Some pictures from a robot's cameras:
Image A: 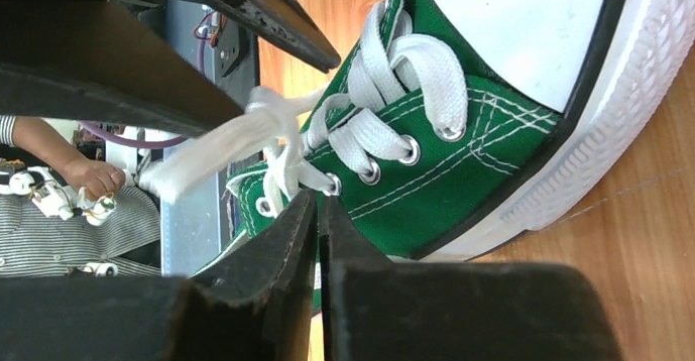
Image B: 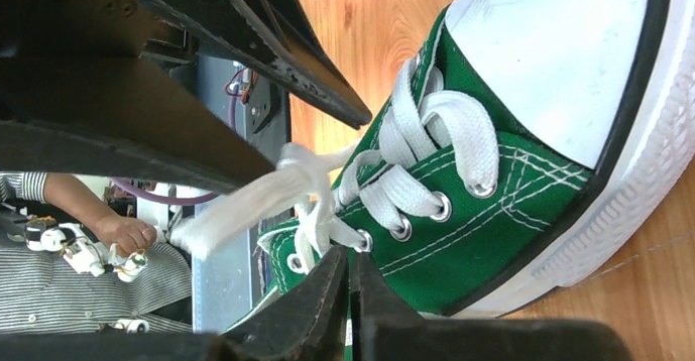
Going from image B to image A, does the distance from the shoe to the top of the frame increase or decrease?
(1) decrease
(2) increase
1
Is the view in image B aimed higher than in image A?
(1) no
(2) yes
2
